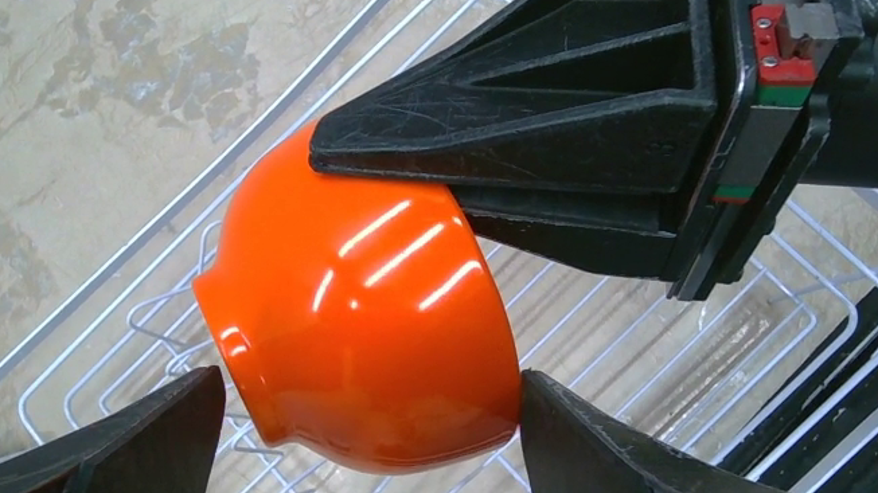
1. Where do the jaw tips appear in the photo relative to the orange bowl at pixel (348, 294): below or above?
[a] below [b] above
[a]
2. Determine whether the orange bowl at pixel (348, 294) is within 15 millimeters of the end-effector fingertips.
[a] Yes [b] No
[b]
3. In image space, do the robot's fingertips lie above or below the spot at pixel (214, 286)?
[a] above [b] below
[b]
